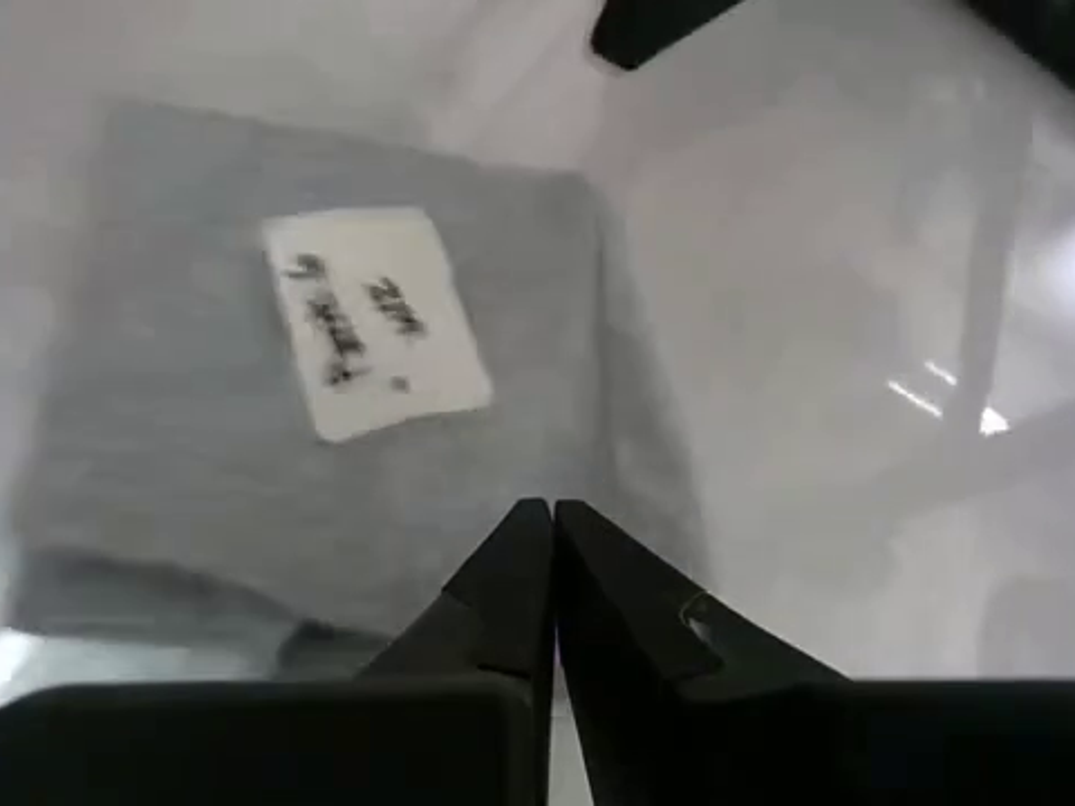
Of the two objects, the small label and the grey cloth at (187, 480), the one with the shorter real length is the small label.
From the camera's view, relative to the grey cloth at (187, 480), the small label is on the right.
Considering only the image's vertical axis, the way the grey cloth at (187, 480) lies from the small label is down.
